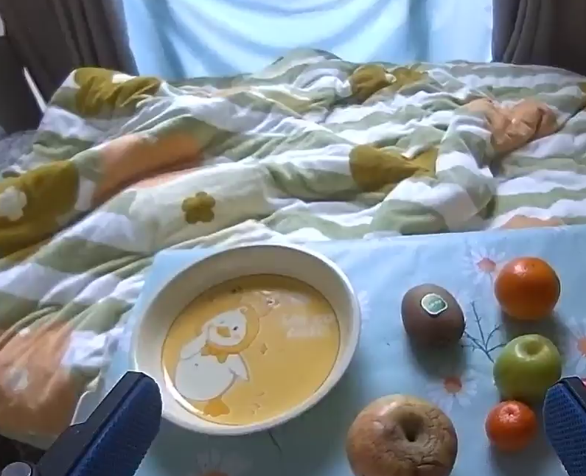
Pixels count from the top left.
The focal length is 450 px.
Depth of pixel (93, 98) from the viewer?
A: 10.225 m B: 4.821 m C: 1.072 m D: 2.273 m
C
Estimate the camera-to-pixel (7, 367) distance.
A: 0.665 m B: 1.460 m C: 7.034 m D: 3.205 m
A
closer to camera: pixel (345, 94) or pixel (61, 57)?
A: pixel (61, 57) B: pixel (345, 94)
B
